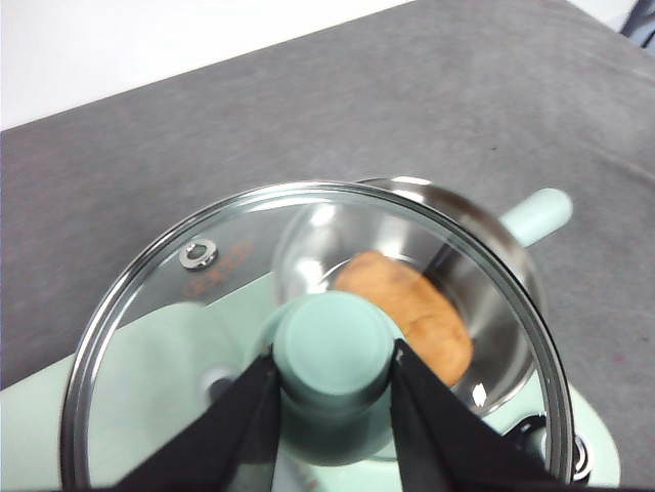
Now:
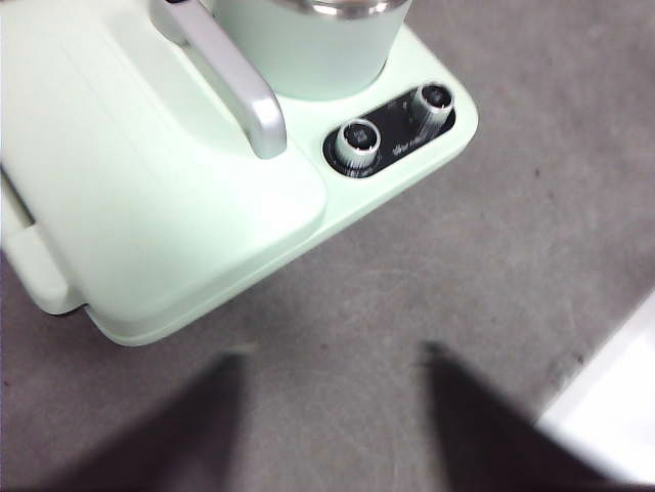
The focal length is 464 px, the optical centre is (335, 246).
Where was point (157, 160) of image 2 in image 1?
out of view
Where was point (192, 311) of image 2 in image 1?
out of view
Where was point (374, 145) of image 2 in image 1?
out of view
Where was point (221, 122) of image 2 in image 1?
out of view
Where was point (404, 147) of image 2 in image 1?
out of view
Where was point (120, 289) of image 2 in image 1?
out of view
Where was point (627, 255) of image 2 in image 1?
out of view
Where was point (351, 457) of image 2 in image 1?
out of view
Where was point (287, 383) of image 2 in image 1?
out of view
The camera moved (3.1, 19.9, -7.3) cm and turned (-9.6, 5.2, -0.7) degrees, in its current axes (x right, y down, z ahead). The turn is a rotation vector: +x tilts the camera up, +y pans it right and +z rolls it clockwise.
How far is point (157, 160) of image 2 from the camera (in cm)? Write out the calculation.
Match in image 1: out of view, so can't triangulate
Estimated depth ≈ 29.7 cm
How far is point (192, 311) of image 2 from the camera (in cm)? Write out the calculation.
Match in image 1: out of view, so can't triangulate
Estimated depth ≈ 28.9 cm
